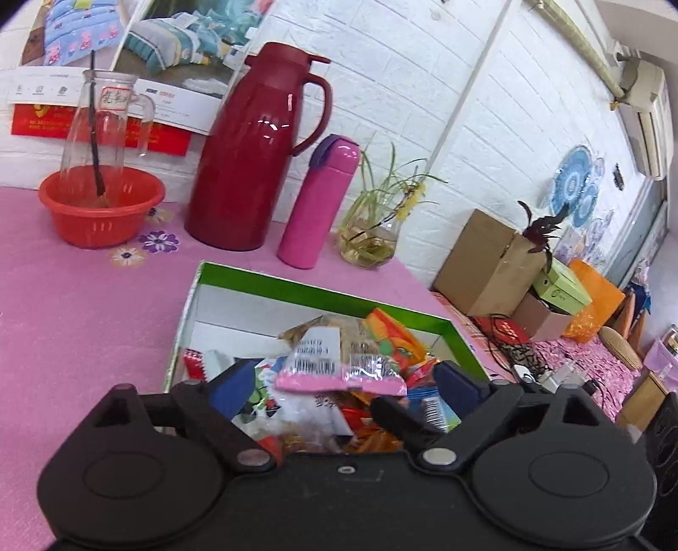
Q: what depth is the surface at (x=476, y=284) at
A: 75.5 cm from the camera.
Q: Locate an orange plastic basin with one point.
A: (x=102, y=213)
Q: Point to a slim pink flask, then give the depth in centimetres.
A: (x=318, y=204), 41.8 cm
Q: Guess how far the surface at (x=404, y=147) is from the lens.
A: It's about 58.7 cm away.
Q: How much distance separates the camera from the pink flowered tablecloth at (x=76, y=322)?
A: 20.5 cm, roughly.
